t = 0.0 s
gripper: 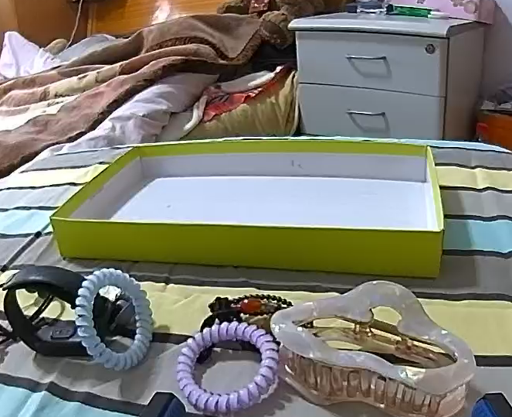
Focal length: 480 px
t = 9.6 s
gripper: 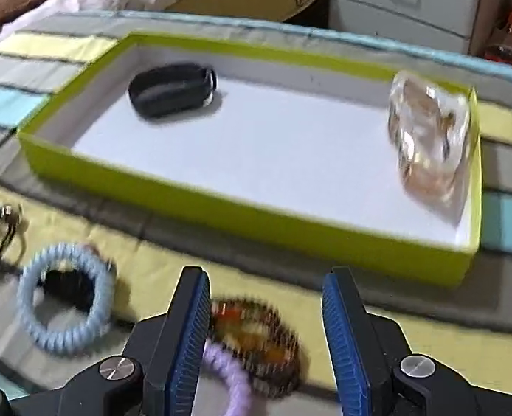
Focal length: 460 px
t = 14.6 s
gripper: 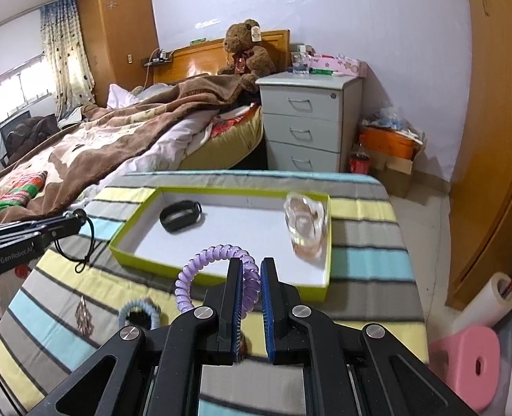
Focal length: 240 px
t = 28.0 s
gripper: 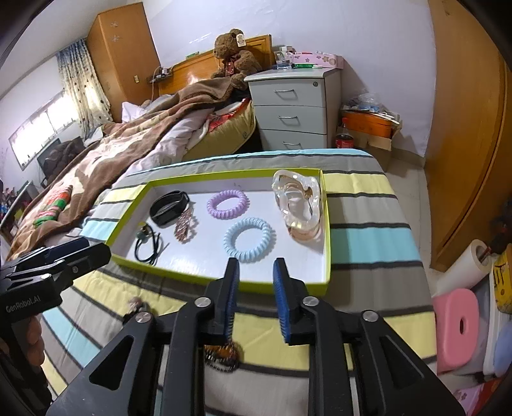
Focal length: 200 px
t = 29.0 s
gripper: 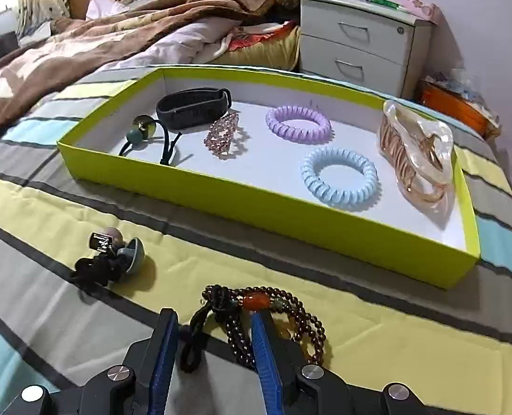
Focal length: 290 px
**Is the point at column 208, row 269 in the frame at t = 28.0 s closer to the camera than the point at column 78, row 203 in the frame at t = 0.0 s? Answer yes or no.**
yes

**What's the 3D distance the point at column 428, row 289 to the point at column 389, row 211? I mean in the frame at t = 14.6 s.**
65.1 cm

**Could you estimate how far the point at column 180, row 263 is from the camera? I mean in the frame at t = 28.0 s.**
21.2 cm

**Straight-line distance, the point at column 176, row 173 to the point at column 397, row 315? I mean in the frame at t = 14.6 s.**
46.5 cm

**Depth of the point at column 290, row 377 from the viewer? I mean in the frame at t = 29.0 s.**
7.2 cm

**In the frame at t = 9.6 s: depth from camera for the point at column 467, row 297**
21.4 cm

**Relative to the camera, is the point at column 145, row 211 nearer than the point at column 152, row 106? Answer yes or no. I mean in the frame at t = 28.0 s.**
yes

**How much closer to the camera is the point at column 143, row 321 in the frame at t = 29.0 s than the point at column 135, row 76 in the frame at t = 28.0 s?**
130.8 cm

